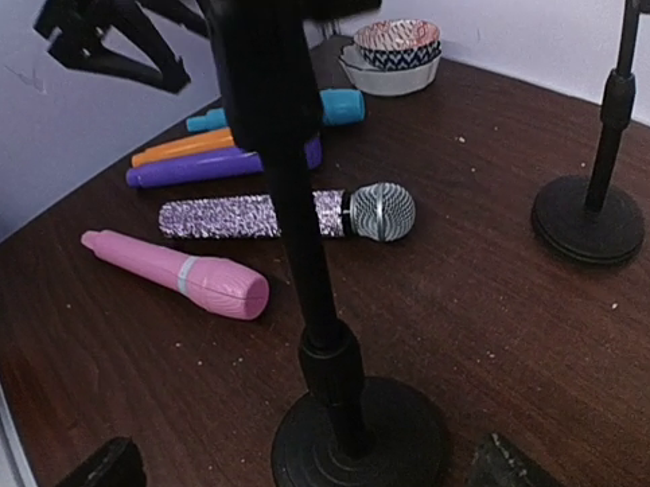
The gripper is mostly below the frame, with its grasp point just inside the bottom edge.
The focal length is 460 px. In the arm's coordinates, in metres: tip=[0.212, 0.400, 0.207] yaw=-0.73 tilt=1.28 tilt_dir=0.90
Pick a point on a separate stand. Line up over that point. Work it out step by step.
Separate stand: at (361, 444)
Going straight down, the gripper lands: below the image
Error right in the image ≈ 0.001 m
Error up in the image ≈ 0.062 m
Image right, in the arm's axes = (cos(yaw), sin(yaw)) = (cos(-0.73), sin(-0.73)) = (0.745, -0.667)
Image up, in the arm's axes = (-sin(yaw), cos(yaw)) = (0.667, 0.745)
Move = error right · image right + error up · image up = 0.001 · (0.745, -0.667) + 0.062 · (0.667, 0.745) = (0.042, 0.046) m
New position = tip + move = (0.212, 0.400) + (0.042, 0.046) = (0.254, 0.446) m
Length of the move = √(0.042² + 0.046²) = 0.062 m
Lined up already (within 0.02 m)? 0.062 ≥ 0.02, so no
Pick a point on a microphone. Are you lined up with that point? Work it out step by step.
Microphone: at (224, 287)
Going straight down, the gripper lands: below the image
Error right in the image ≈ -0.090 m
Error up in the image ≈ 0.192 m
Image right, in the arm's axes = (cos(yaw), sin(yaw)) = (cos(-0.73), sin(-0.73)) = (0.745, -0.667)
Image up, in the arm's axes = (-sin(yaw), cos(yaw)) = (0.667, 0.745)
Move = error right · image right + error up · image up = -0.090 · (0.745, -0.667) + 0.192 · (0.667, 0.745) = (0.061, 0.203) m
New position = tip + move = (0.212, 0.400) + (0.061, 0.203) = (0.273, 0.603) m
Length of the move = √(0.061² + 0.203²) = 0.212 m
Lined up (within 0.02 m)? 0.212 ≥ 0.02, so no
